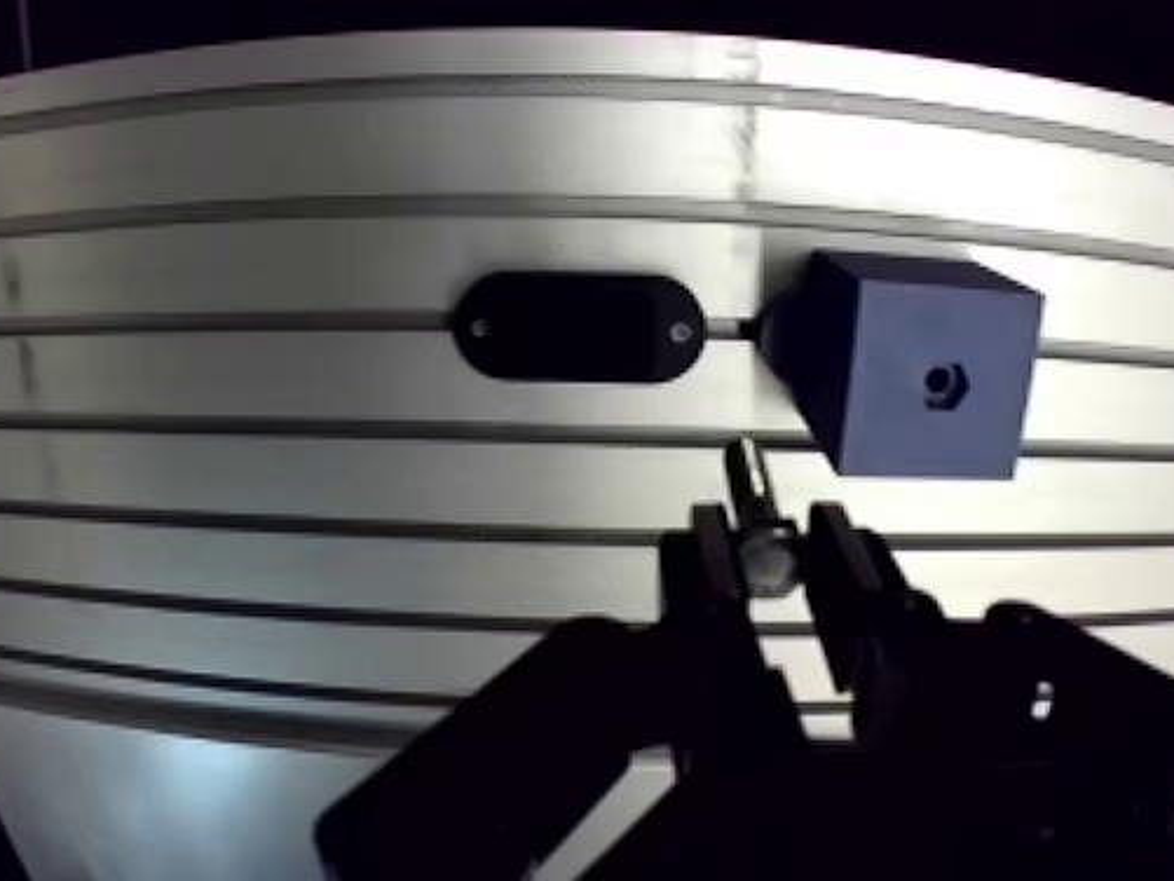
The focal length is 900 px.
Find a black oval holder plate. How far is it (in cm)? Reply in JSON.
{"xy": [547, 326], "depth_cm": 36.2}
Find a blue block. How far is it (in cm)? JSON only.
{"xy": [901, 333], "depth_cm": 30.7}
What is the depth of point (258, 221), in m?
0.358
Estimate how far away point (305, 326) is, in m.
0.380
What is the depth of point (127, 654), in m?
0.441
